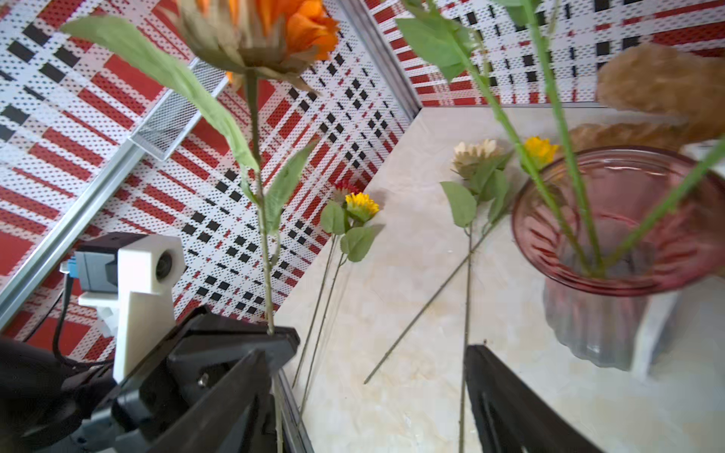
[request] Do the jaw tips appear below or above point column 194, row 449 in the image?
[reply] above
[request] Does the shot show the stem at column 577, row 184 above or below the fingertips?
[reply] above
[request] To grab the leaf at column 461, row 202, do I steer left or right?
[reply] right
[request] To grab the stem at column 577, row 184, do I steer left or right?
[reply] right
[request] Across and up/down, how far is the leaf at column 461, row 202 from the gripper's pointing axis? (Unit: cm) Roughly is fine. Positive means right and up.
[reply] (17, -8)
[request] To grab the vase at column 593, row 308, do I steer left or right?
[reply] right
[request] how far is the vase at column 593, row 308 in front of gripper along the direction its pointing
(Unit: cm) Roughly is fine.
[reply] 9
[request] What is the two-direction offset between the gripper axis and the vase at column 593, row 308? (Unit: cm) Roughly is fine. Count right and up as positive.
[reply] (18, -6)
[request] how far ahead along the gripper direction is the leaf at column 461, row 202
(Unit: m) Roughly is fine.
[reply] 0.35
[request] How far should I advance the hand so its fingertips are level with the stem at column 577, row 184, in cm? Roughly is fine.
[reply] 11
